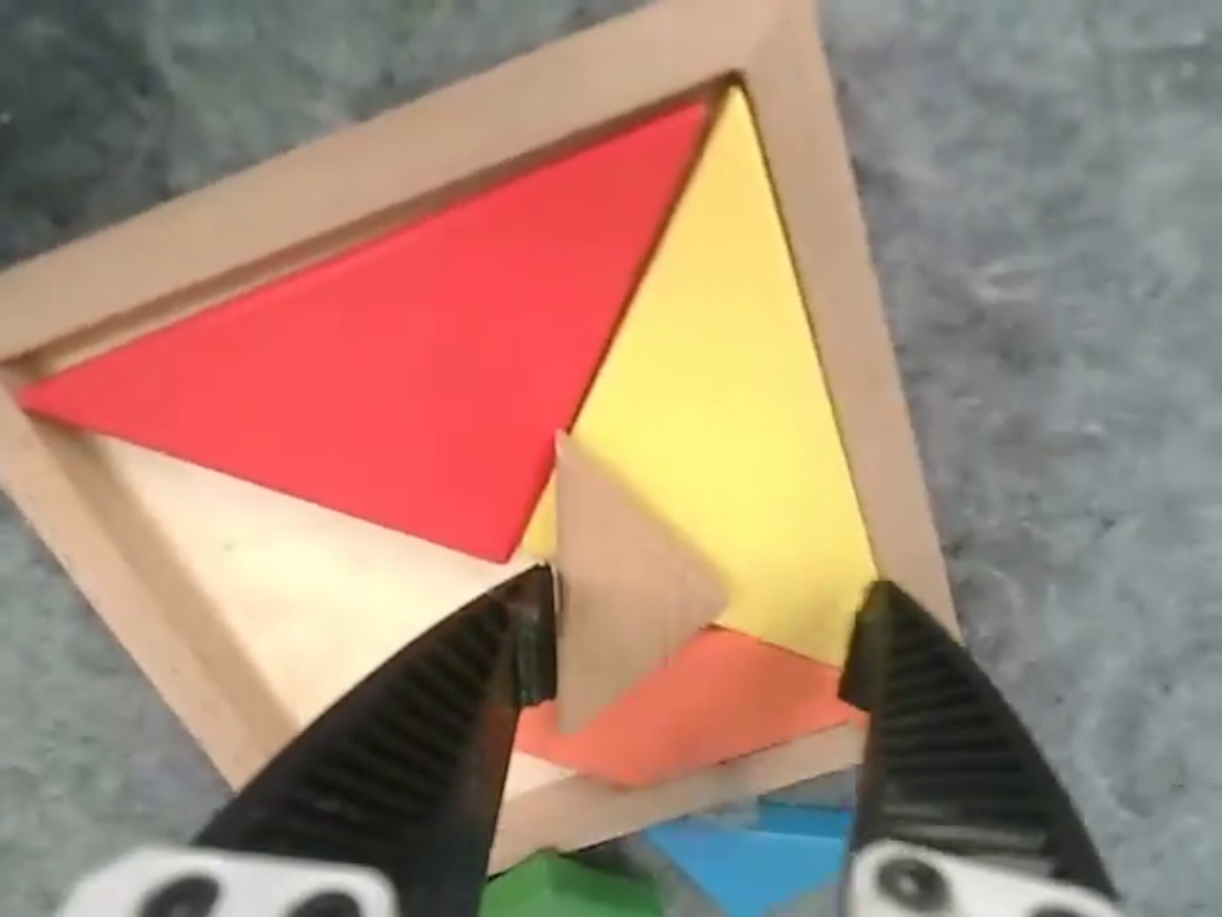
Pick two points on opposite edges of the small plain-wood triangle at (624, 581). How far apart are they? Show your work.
Physical span ≈ 2.3 cm
Edge pixels: (562, 582), (720, 580)
Apparent span = √((720 - 562)² + (582 - 580)²) = 158 px
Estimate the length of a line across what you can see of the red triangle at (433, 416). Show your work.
Physical span ≈ 4.7 cm
Edge pixels: (361, 247), (493, 558)
Apparent span = √((493 - 361)² + (558 - 247)²) = 338 px
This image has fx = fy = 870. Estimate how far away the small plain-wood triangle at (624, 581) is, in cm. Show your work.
Distance from the camera = focal length × physical span / apparent span = 870 × 2.3 / 158 = 12.7 cm
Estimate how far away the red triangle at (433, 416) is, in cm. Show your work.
Distance from the camera = focal length × physical span / apparent span = 870 × 4.7 / 338 = 12.1 cm
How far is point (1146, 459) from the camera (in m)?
0.137
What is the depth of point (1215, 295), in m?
0.127
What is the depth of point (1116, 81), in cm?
11.5
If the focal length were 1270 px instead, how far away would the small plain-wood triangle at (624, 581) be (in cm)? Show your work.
Distance from the camera = focal length × physical span / apparent span = 1270 × 2.3 / 158 = 18.5 cm
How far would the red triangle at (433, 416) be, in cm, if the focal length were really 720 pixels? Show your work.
Distance from the camera = focal length × physical span / apparent span = 720 × 4.7 / 338 = 10.0 cm
